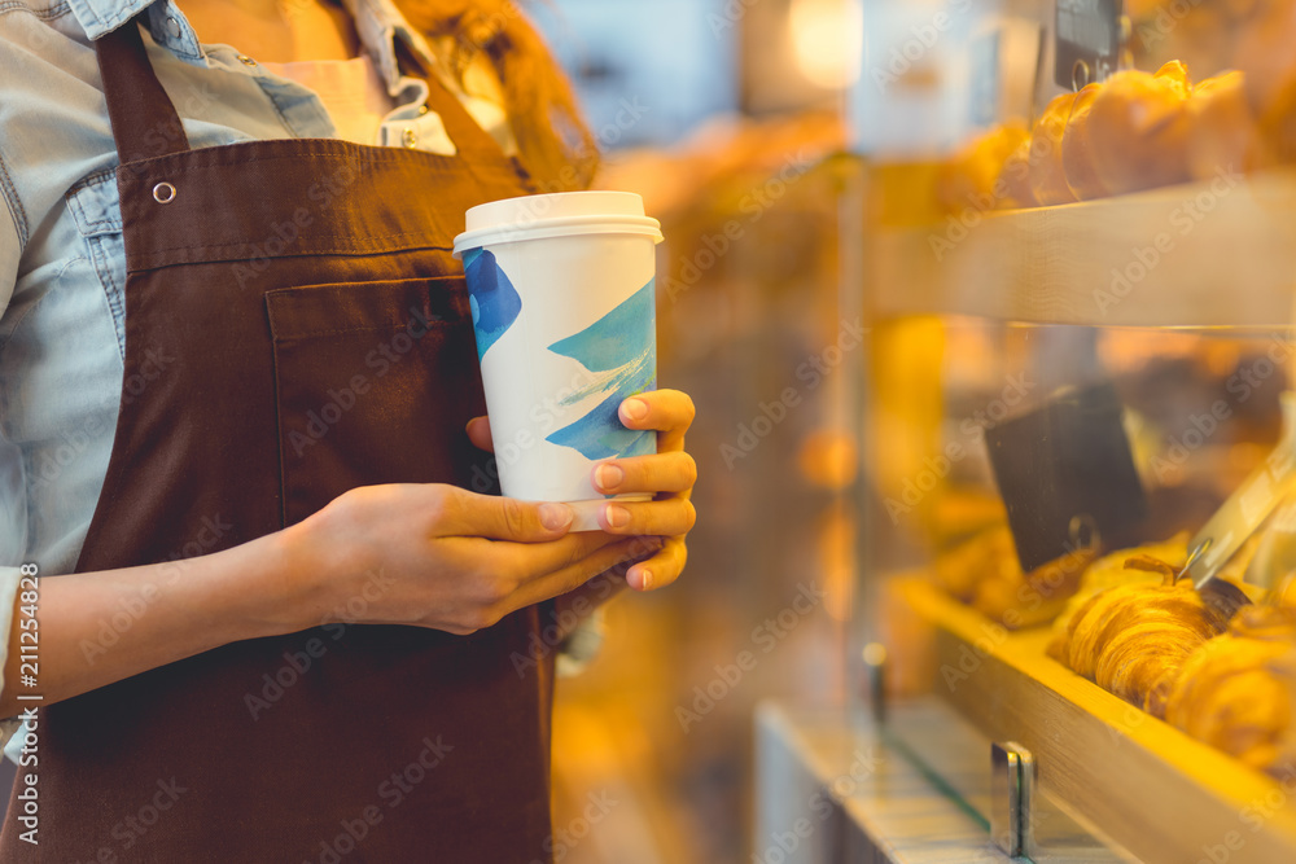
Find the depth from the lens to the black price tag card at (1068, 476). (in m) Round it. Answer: 0.65 m.
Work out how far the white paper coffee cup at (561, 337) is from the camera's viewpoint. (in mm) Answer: Around 566 mm.
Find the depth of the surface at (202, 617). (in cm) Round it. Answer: Somewhere near 54 cm.
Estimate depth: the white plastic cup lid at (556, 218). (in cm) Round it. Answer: Around 55 cm.
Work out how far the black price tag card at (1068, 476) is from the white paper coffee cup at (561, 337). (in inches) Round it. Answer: ~11 in
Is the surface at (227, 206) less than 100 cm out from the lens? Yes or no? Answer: yes
